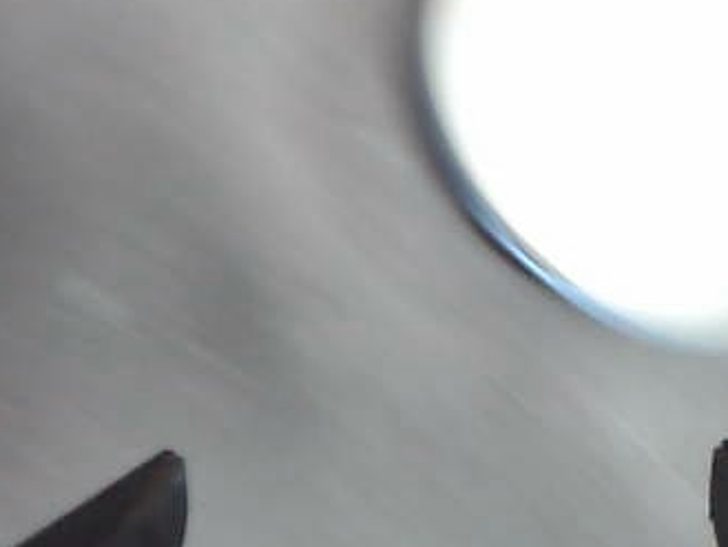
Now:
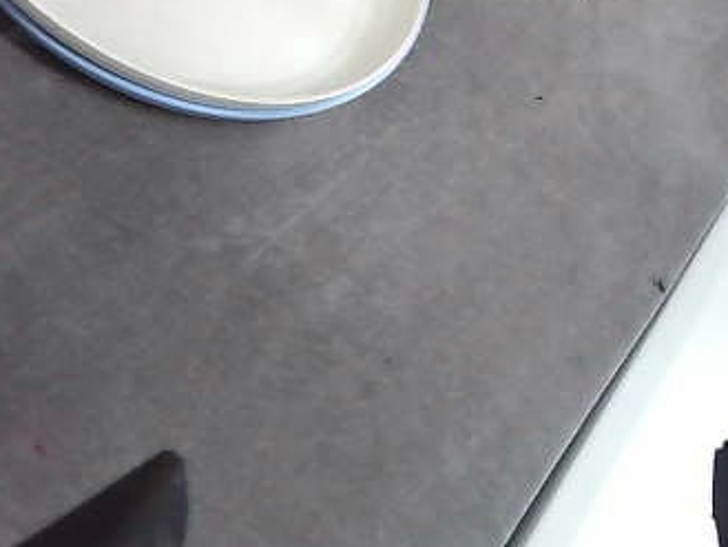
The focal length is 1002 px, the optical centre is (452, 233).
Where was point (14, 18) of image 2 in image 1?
[472, 209]
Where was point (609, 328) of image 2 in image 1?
out of view
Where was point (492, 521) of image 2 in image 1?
out of view
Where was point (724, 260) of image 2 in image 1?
out of view
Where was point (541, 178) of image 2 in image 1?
out of view
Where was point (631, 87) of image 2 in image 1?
out of view
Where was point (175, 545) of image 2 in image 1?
on the gripper
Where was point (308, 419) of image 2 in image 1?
out of view
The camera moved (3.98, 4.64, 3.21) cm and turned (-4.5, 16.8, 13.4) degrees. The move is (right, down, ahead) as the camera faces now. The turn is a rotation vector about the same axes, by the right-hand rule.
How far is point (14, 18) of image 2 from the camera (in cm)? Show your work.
Match in image 1: (472, 209)
Lens distortion: small
With the camera's turn undone = (472, 209) rotated by (4.5, -16.8, -13.4) degrees = (157, 159)
Shift in x = 157 - 14 = 143 px
Pixels from centre = 157 - 452 = -295 px
Depth = (focal length * move right - pixels from centre * move ahead) / shift = (1002 * 3.98 - (-295) * 3.21) / 143 = (3987.96 - (-946.95)) / 143 = 4934.91 / 143 = 34.5 cm
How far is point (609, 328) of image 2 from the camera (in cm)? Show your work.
Match in image 1: out of view, so can't triangulate
Depth ~ 45.0 cm
